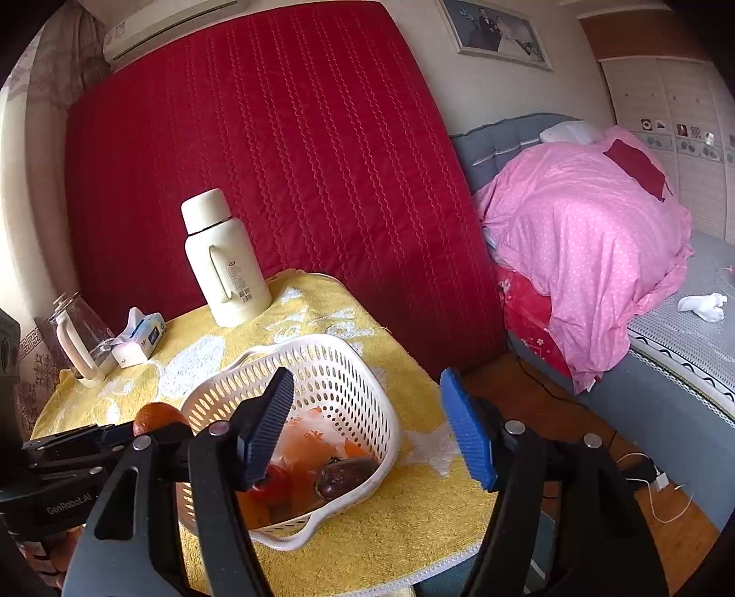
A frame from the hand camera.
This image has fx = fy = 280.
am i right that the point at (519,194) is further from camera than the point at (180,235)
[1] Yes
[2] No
[1]
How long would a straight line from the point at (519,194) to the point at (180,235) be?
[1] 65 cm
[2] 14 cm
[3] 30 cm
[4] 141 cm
[4]
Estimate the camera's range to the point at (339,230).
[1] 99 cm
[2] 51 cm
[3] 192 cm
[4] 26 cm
[1]
